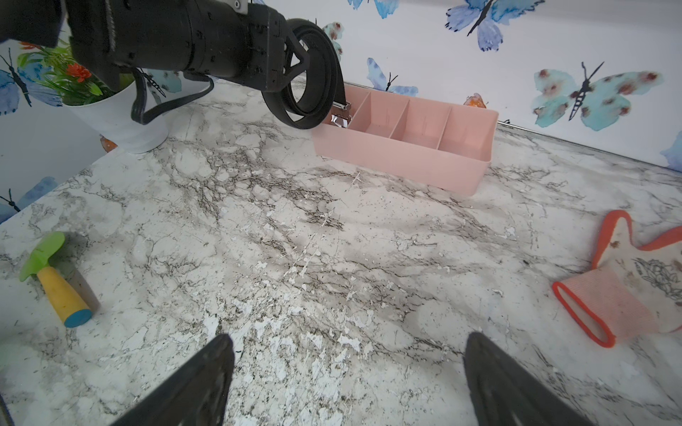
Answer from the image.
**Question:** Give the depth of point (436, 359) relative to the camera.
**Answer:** 261 mm

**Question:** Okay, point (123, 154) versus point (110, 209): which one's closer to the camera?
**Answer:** point (110, 209)

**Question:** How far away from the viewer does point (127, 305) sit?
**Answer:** 323 mm

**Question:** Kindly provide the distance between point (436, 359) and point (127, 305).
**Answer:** 401 mm

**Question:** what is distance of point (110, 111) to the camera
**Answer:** 414 mm

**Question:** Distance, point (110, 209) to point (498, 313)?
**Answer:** 623 mm

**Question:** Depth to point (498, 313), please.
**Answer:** 281 mm

